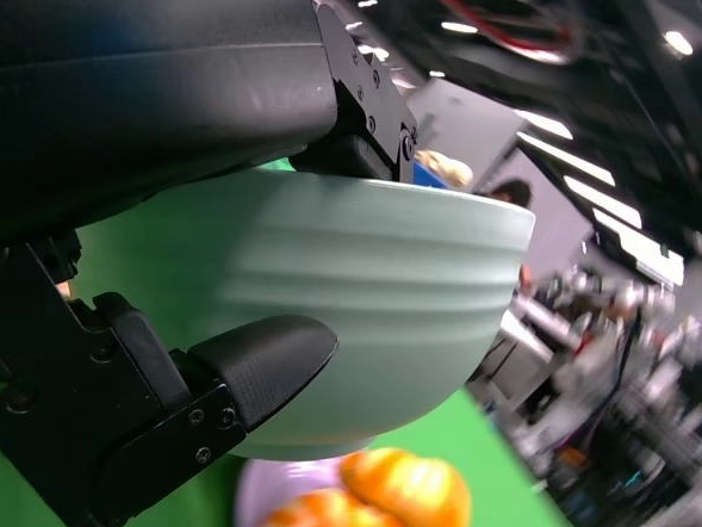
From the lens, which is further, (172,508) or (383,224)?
(172,508)

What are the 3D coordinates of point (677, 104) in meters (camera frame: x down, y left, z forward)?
(-1.449, -2.974, 4.219)

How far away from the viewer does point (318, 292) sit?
0.104 metres

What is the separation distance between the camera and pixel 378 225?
0.102m

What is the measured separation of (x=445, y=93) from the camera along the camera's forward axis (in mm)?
1592

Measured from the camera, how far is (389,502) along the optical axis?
33.3cm

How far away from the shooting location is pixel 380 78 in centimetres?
11.2

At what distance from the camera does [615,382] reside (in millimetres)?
2708

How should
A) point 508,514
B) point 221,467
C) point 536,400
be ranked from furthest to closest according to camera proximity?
point 536,400 > point 508,514 > point 221,467

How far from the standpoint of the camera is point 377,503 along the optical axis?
1.098 feet

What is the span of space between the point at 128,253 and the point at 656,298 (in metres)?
3.078

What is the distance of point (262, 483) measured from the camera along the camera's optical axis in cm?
32.8

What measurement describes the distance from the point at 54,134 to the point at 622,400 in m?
3.302

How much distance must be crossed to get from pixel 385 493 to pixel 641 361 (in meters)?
2.900

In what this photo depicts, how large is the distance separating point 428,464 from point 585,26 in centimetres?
493.5

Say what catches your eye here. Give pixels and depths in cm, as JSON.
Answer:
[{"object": "pale green ribbed bowl", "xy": [364, 296], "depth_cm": 10.7}]

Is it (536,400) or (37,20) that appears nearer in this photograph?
(37,20)

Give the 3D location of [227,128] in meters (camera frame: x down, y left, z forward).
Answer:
(-0.017, 0.016, 0.058)
